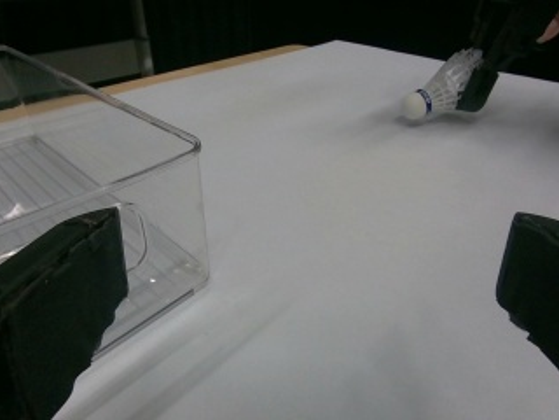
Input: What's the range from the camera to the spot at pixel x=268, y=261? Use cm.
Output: 21.5
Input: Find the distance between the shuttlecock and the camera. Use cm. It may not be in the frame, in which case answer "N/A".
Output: 36.1
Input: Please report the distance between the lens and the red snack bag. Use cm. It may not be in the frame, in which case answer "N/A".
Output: N/A
